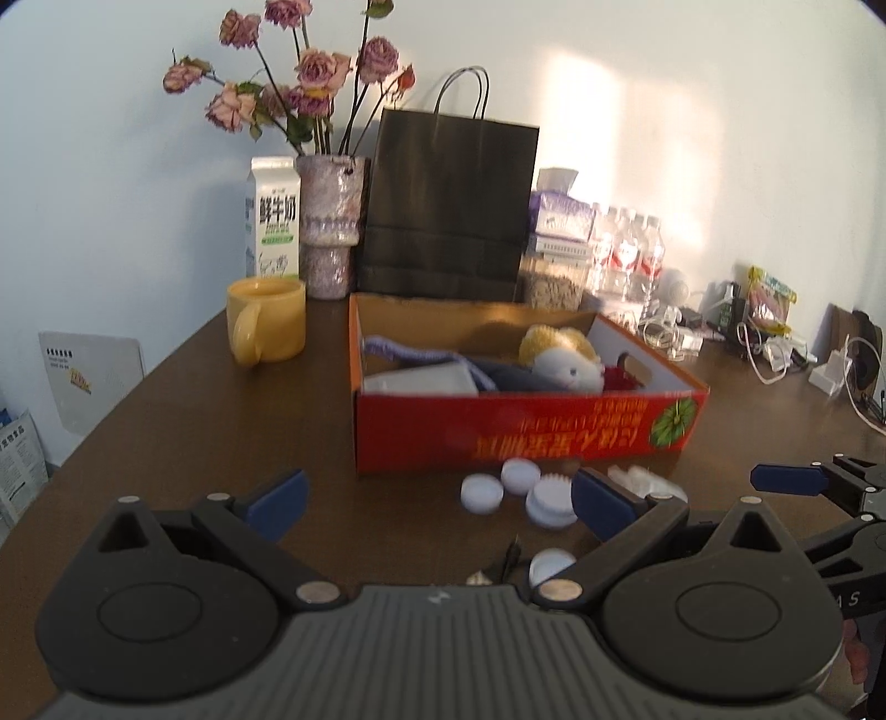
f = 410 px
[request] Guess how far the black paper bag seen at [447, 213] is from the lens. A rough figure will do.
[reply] About 62cm
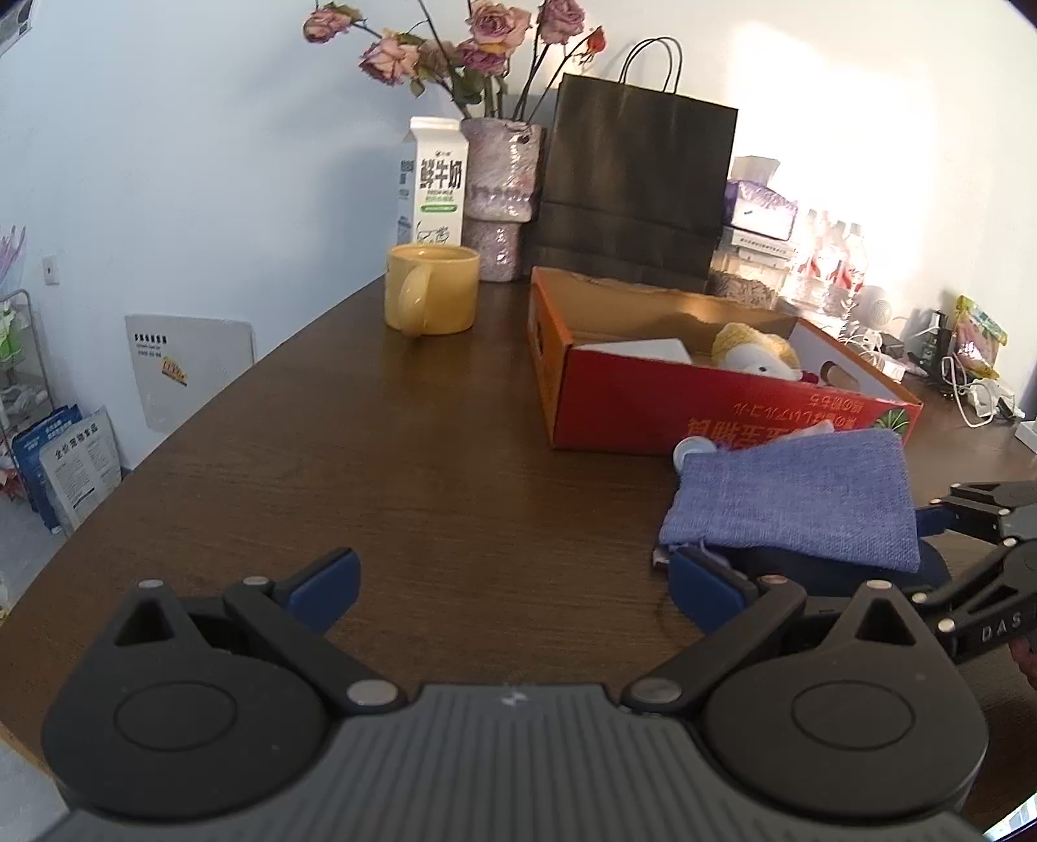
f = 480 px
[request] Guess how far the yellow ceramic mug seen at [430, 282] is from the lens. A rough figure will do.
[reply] About 43cm
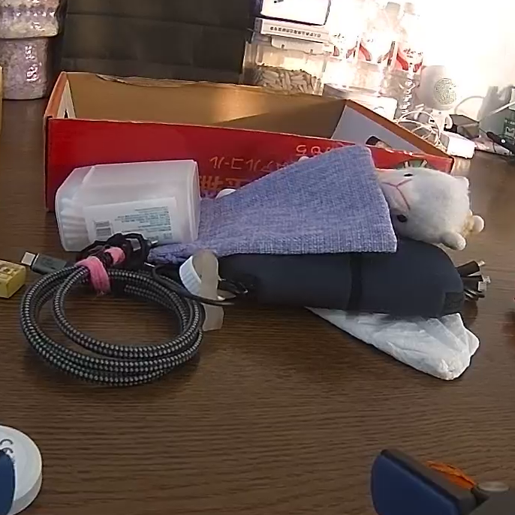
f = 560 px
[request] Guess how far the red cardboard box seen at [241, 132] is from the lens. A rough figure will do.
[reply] About 39cm
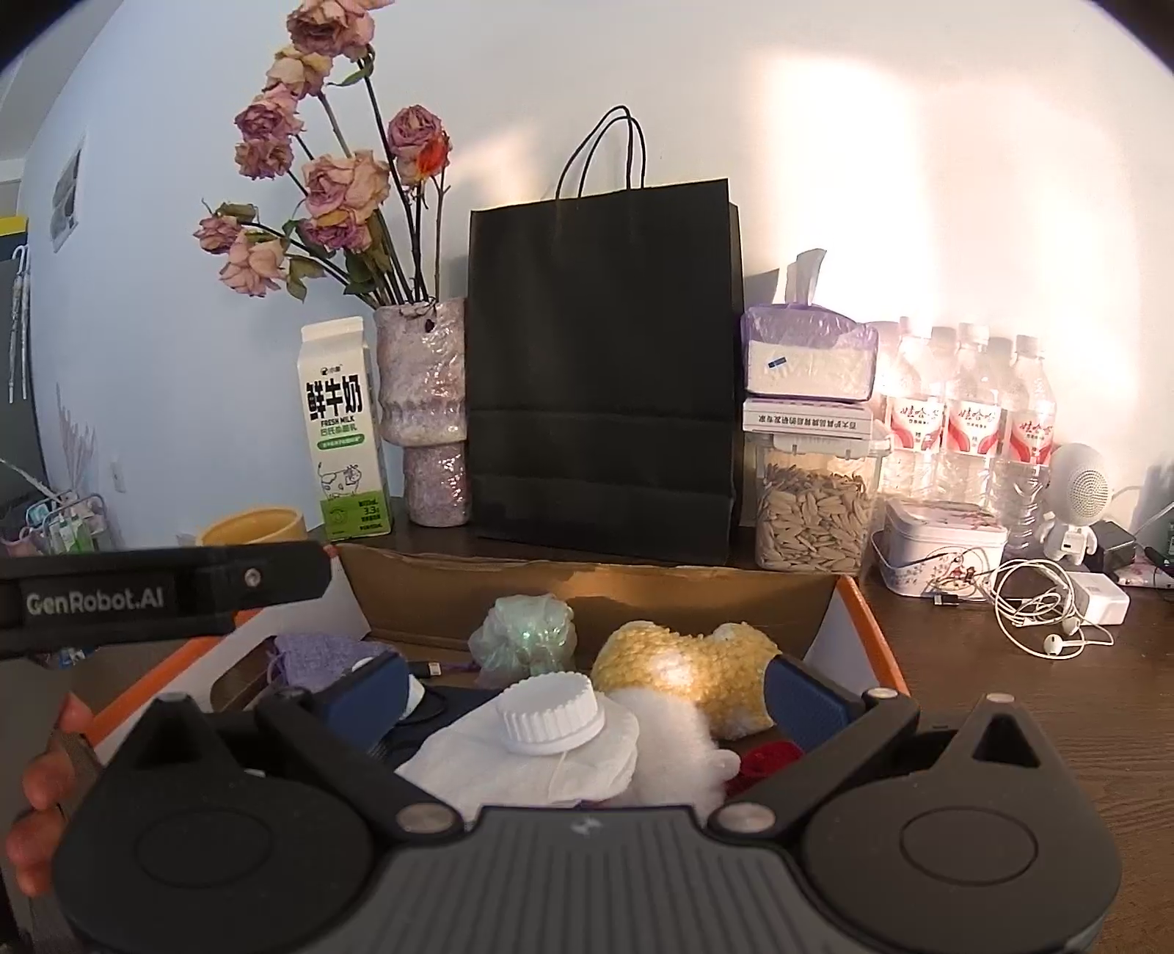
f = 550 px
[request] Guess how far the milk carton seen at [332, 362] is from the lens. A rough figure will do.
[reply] About 49cm
